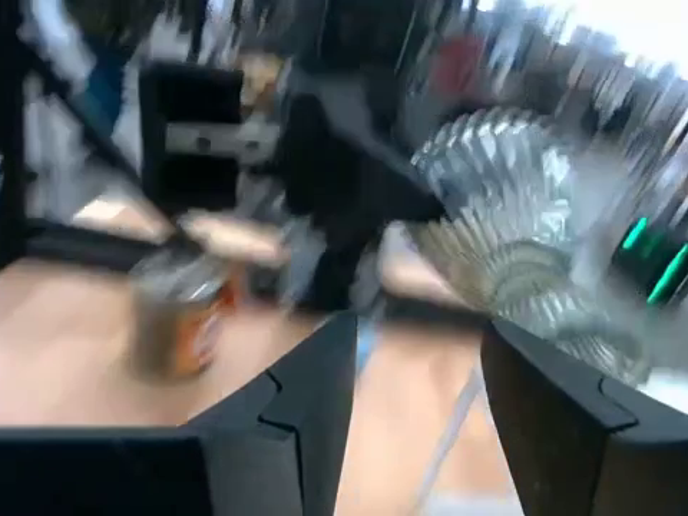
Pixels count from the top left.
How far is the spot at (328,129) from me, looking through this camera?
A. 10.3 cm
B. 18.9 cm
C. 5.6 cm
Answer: B
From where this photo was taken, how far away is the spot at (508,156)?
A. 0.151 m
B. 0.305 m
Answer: A
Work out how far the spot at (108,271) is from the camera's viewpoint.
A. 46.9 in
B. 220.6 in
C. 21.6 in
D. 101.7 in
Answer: C
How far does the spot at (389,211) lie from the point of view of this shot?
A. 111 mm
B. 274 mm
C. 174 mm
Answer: C
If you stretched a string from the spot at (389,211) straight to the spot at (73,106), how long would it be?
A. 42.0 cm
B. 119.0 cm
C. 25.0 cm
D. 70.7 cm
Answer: A
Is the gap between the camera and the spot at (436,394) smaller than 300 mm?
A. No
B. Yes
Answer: A
